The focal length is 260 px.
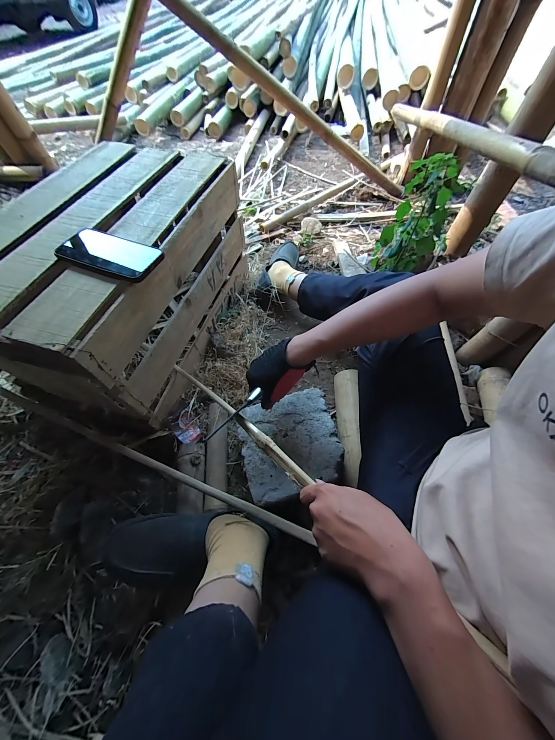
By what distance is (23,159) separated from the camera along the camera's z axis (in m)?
1.24

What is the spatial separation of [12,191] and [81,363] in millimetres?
1631

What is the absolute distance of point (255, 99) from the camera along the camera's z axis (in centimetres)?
158.6

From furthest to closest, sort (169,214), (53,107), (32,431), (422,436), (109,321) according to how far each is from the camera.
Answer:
(53,107) → (32,431) → (169,214) → (422,436) → (109,321)

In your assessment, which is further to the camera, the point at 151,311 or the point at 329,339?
the point at 151,311

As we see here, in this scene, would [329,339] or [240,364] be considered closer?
[329,339]

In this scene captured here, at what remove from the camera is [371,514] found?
0.853ft

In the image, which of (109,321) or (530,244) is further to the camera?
(109,321)

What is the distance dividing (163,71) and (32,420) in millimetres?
2618

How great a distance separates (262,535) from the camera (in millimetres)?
418

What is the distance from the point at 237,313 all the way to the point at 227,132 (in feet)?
5.72

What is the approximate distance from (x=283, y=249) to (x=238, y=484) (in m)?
0.75

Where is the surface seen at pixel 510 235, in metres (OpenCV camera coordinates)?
(0.236, -0.137, 0.261)

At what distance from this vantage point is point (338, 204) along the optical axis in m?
1.16

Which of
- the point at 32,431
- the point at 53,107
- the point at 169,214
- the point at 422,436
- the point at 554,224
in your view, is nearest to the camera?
the point at 554,224

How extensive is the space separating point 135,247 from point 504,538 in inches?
22.50

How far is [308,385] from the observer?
27.15 inches

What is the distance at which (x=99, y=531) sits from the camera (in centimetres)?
51.9

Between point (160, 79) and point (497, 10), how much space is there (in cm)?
218.4

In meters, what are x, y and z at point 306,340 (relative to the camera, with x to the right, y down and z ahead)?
(0.049, -0.049, 0.425)

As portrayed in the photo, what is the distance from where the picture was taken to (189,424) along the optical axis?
1.991 feet

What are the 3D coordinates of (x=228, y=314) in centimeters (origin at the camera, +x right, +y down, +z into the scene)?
(-14.3, -16.4, 75.8)

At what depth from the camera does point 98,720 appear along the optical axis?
0.37 m
